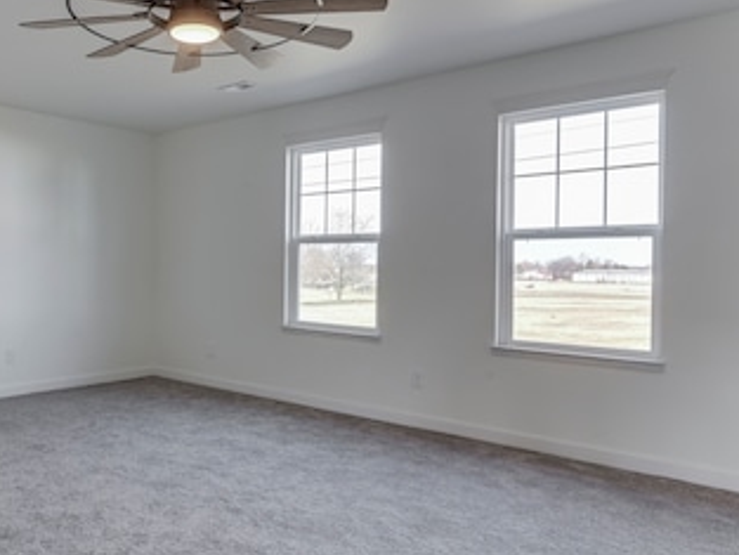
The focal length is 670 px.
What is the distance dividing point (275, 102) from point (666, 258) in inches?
125

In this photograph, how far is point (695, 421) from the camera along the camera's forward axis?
4.26 metres

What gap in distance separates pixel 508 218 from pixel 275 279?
210 centimetres

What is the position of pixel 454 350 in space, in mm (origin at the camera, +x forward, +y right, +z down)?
(5007, 550, 520)

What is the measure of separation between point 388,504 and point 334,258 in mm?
2587

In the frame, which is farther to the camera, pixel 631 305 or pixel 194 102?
pixel 194 102

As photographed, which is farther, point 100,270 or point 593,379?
point 100,270

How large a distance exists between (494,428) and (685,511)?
4.30 feet

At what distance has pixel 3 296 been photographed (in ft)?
17.8

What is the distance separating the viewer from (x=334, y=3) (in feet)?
8.64

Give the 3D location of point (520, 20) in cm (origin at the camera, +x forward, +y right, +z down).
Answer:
(408, 81, -146)

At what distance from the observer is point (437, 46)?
14.6ft

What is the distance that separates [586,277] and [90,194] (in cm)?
442

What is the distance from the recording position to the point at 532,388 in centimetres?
474

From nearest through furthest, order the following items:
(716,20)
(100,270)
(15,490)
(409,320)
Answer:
(15,490)
(716,20)
(409,320)
(100,270)

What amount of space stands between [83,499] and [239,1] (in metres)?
2.50

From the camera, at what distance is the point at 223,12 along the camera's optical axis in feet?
9.28

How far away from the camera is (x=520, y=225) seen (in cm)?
485

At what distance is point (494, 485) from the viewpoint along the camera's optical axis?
394 centimetres

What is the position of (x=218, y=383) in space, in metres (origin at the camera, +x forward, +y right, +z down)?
(6.29, -1.48, 1.03)

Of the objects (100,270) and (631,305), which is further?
(100,270)

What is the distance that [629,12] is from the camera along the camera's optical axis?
4.07m

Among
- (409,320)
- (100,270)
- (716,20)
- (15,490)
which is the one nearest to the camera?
(15,490)
